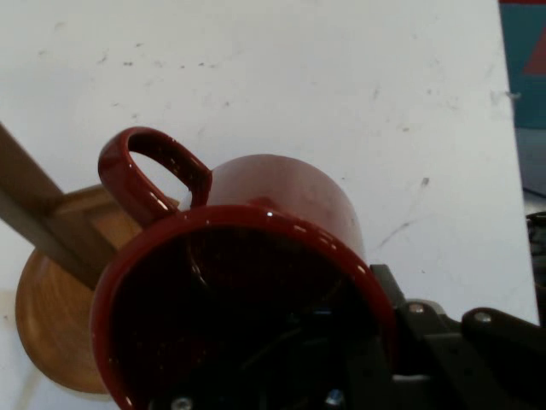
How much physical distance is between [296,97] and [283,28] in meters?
0.082

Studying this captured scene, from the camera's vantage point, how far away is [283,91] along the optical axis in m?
0.448

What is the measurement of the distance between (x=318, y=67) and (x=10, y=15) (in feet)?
1.072

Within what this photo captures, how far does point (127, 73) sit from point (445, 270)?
0.324 meters

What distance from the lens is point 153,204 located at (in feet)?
0.476

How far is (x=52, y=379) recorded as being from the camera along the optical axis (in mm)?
350

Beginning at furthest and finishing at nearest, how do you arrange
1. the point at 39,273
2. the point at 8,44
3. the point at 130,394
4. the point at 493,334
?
the point at 8,44, the point at 39,273, the point at 130,394, the point at 493,334

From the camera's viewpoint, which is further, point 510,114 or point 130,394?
point 510,114

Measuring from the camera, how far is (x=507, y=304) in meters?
0.348

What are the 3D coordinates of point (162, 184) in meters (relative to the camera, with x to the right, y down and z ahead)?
(-0.091, -0.017, 0.422)

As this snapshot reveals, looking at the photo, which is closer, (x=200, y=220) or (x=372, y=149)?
(x=200, y=220)

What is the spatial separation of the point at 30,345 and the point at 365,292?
30.7 centimetres

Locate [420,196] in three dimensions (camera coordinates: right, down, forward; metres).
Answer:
(0.110, -0.006, 0.389)

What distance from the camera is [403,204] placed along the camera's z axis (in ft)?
1.273

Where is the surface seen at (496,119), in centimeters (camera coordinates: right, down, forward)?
(17.7, -6.8, 41.4)

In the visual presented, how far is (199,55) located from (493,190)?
28.0cm

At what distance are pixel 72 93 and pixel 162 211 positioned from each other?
0.375 m

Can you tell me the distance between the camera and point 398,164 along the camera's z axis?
0.404 metres

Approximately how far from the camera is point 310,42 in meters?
0.471

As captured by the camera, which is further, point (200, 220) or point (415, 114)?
point (415, 114)

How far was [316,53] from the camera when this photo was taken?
46.4cm

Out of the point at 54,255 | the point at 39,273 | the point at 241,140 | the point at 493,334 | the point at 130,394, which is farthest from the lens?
the point at 241,140

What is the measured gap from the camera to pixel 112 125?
0.451m
